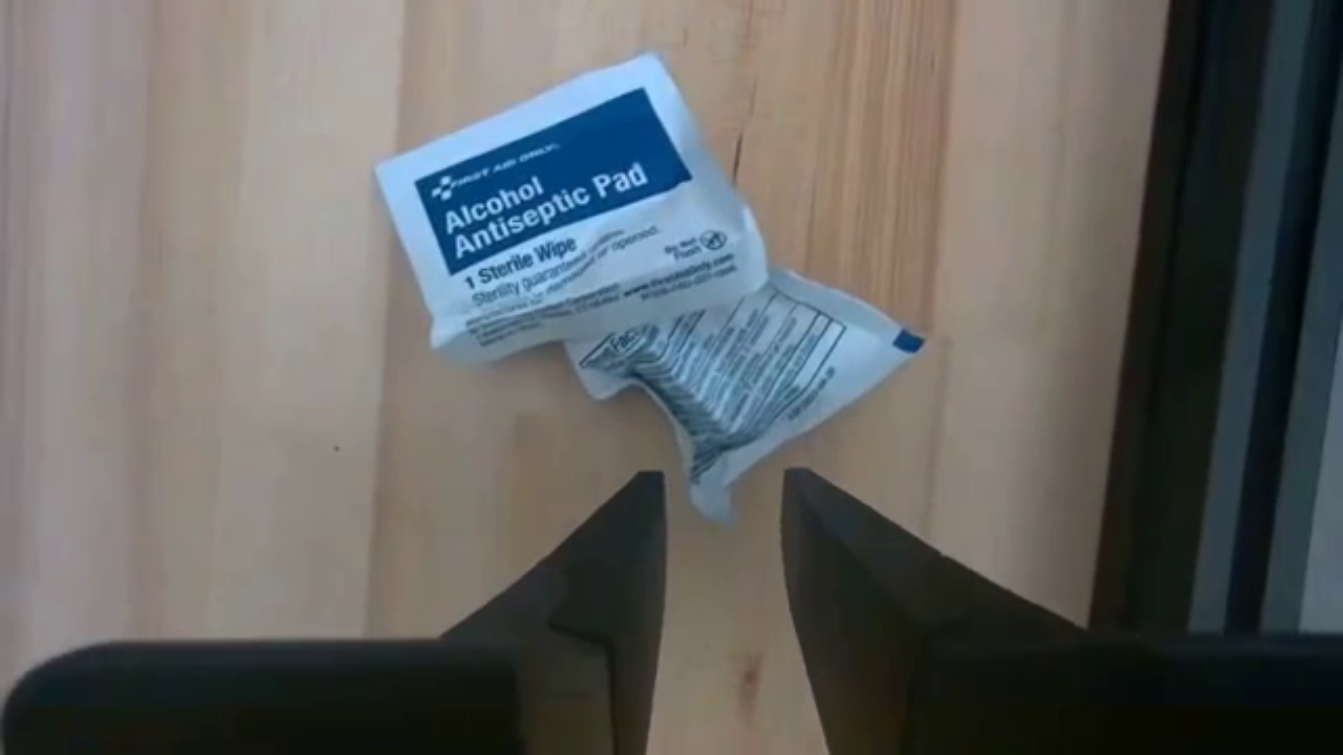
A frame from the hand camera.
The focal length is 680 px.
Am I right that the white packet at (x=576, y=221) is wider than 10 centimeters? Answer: no
